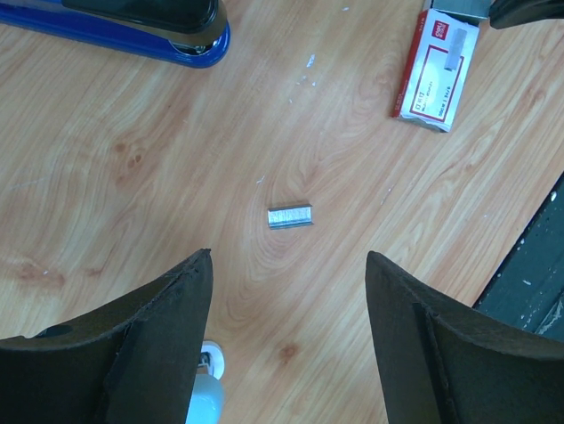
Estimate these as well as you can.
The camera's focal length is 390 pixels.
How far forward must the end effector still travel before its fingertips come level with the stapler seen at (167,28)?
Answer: Estimated 0.085 m.
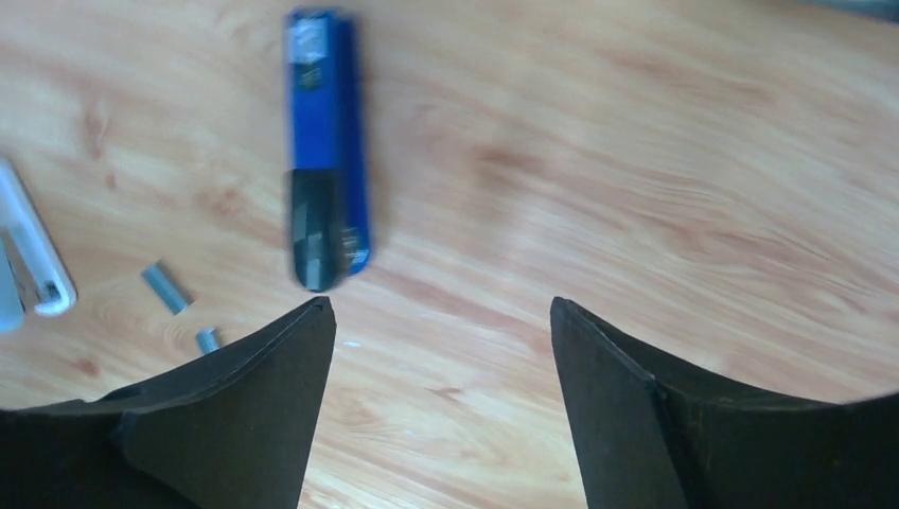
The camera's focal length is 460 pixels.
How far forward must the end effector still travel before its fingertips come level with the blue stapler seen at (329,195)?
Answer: Estimated 0.089 m.
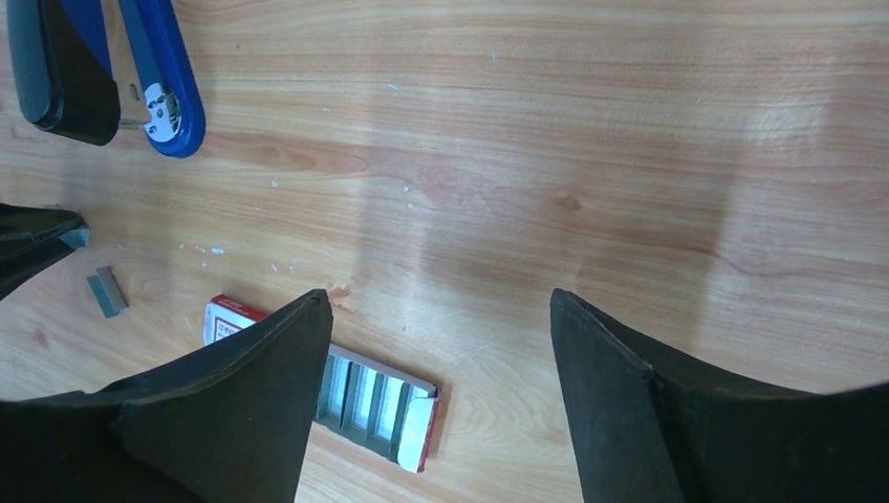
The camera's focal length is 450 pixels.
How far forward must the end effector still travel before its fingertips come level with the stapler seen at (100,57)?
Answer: Estimated 0.096 m.
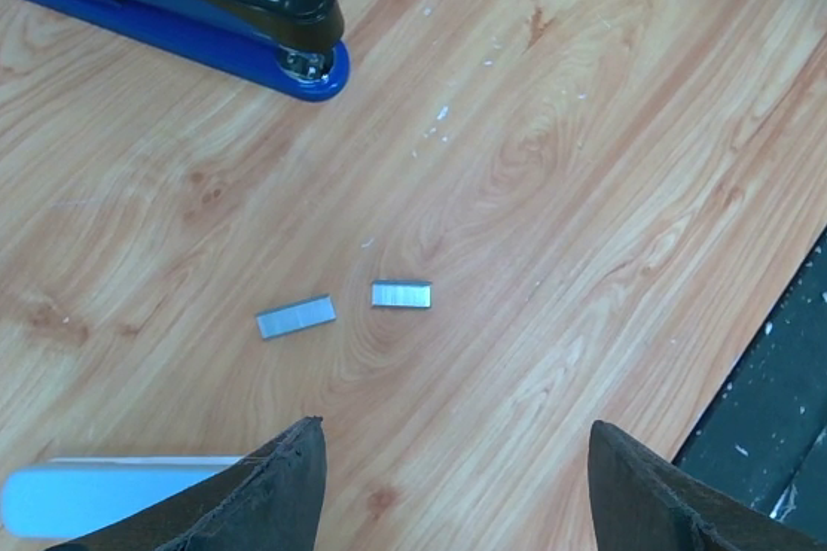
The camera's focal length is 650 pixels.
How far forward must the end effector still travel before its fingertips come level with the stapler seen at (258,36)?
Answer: Estimated 0.211 m.
